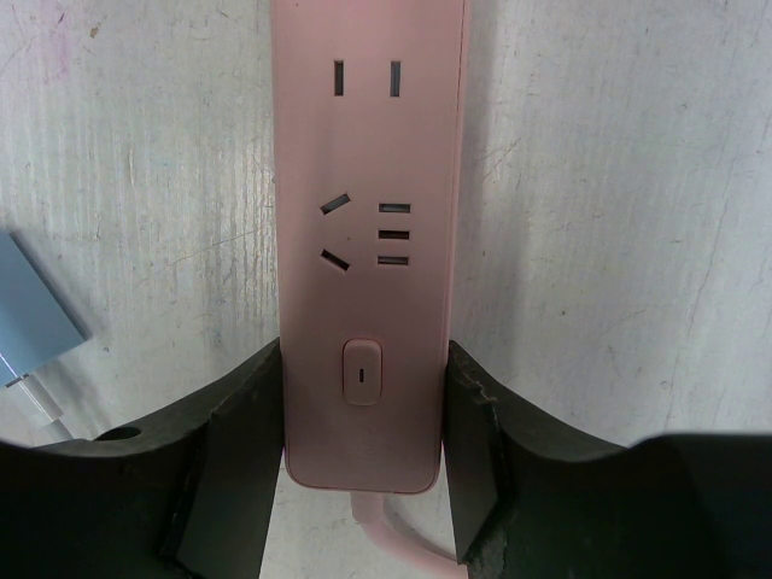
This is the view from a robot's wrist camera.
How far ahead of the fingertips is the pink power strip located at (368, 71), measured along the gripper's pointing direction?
2.3 cm

